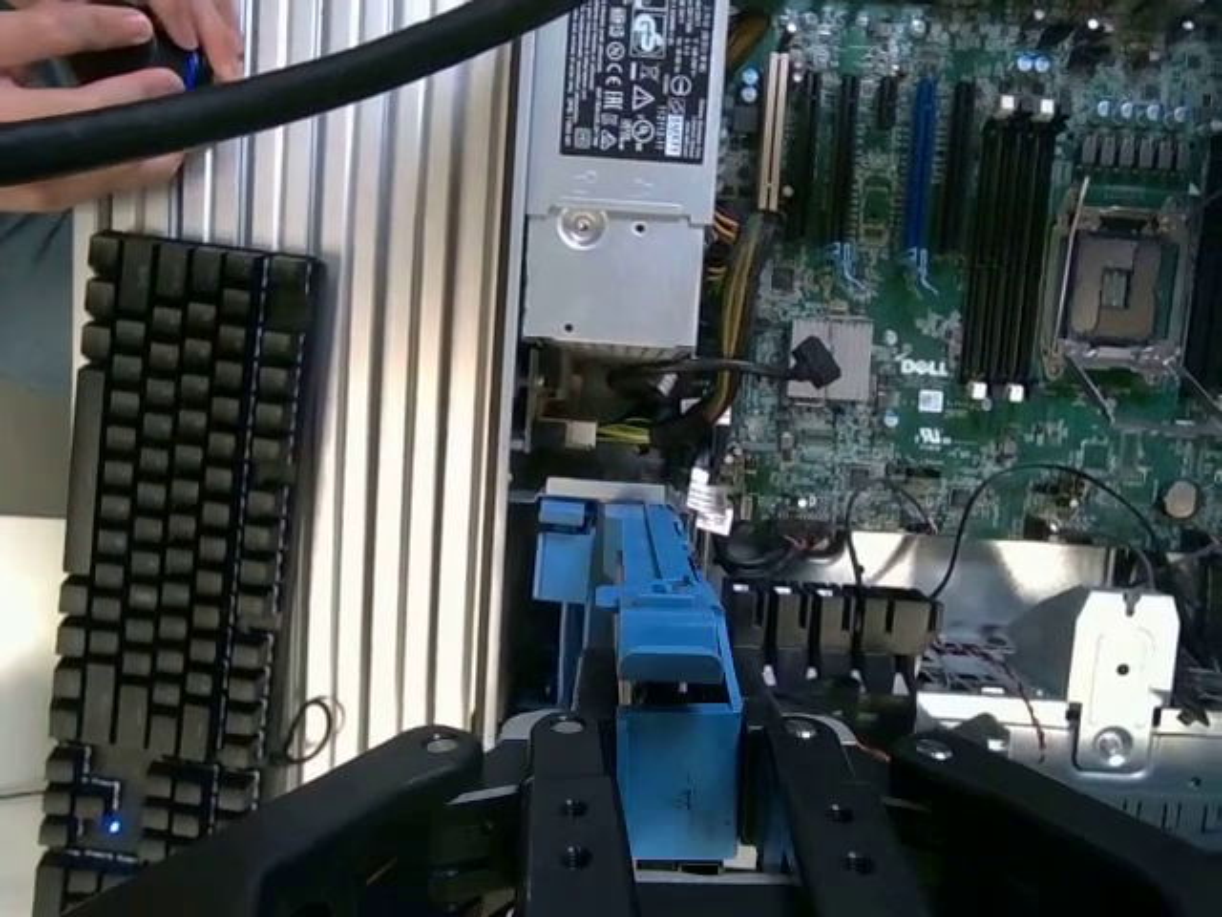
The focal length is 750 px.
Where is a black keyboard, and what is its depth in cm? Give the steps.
Position in the image: (188, 386)
Edges: (68, 574), (283, 594)
Span in the image = sqrt((283 - 68)^2 + (594 - 574)^2) = 216 px
Actual span: about 12.3 cm
Distance from the camera = focal length * actual span / span in the image = 750 * 12.3 / 216 = 42.7 cm
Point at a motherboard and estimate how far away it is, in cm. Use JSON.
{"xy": [999, 249], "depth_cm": 41.1}
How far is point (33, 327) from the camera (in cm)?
67.7
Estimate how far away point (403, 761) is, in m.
0.10
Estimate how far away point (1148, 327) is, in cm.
41.5
